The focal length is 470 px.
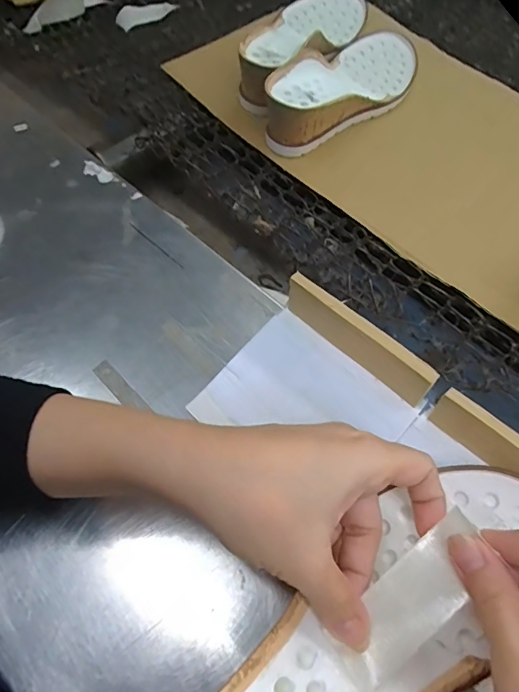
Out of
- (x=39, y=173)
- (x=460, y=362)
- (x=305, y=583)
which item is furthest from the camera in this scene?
(x=39, y=173)

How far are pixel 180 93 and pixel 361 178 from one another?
223 mm

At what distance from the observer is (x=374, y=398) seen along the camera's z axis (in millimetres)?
282

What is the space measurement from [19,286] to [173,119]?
0.24m

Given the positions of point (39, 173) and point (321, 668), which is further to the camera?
point (39, 173)

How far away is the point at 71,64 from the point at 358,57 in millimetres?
324

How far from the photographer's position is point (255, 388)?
29.6 centimetres

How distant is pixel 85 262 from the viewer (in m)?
0.38

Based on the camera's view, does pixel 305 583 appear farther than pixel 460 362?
No

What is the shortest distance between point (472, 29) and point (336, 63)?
23.0cm

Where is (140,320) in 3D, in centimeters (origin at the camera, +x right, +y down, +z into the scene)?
(-8.6, -1.8, 34.1)

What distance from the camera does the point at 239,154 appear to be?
18.52 inches

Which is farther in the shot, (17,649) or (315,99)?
(315,99)

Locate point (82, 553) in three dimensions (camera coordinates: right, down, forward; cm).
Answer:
(-9.9, 11.6, 26.4)

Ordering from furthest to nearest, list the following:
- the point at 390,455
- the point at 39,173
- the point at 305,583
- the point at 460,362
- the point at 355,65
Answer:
the point at 355,65
the point at 39,173
the point at 460,362
the point at 390,455
the point at 305,583

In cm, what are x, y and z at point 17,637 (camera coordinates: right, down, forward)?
(-12.4, 14.9, 24.2)

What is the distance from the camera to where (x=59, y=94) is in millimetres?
599

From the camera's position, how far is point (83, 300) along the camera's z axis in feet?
1.17

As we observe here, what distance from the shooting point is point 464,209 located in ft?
1.50

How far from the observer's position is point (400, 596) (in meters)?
0.21

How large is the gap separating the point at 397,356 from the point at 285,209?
0.23 meters

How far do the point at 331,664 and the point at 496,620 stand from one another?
0.07m

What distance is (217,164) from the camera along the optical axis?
18.26 inches
